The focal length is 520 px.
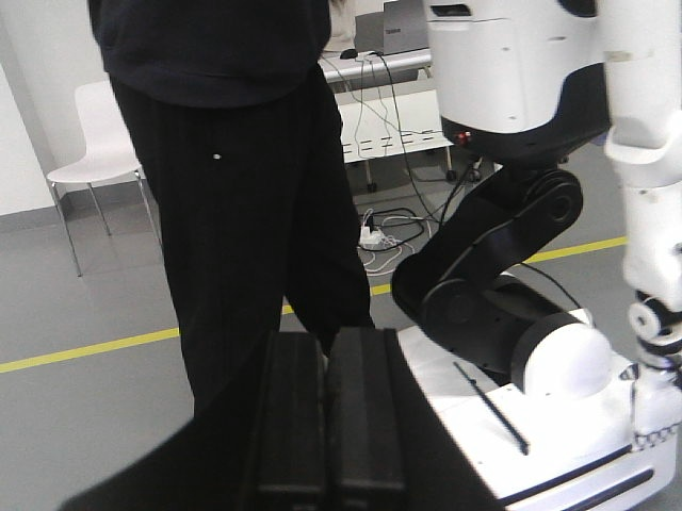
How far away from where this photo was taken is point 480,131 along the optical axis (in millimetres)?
565

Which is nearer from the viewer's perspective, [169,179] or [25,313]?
[169,179]

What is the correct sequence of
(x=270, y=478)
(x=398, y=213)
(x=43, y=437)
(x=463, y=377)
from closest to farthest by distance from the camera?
(x=270, y=478) → (x=463, y=377) → (x=43, y=437) → (x=398, y=213)

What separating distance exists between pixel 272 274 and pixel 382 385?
0.731 m

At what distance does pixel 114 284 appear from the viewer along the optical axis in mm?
2337

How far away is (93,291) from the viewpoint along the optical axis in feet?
7.592

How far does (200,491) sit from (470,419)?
665mm

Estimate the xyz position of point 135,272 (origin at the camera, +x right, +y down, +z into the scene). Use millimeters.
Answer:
(-887, 186, 2418)

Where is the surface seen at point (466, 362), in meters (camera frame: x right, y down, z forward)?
(0.194, 0.186, 0.745)

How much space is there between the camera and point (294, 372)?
9.8 centimetres

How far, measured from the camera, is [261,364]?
10.1 centimetres

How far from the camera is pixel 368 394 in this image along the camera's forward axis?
0.301 ft

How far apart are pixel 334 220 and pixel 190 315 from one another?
33.1 cm

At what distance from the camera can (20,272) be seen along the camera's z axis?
2.619 meters

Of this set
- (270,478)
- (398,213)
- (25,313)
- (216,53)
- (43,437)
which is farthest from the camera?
(398,213)

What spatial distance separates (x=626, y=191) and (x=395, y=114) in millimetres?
1880

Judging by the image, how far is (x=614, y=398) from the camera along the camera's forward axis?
65.2cm

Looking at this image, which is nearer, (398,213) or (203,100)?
(203,100)

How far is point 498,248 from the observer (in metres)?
0.624

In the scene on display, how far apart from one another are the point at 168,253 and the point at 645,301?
60.5 cm

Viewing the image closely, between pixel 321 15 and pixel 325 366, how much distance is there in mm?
724

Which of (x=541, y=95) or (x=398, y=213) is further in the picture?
(x=398, y=213)

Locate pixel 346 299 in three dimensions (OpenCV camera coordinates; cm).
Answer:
(3.7, 14.3, 109.9)
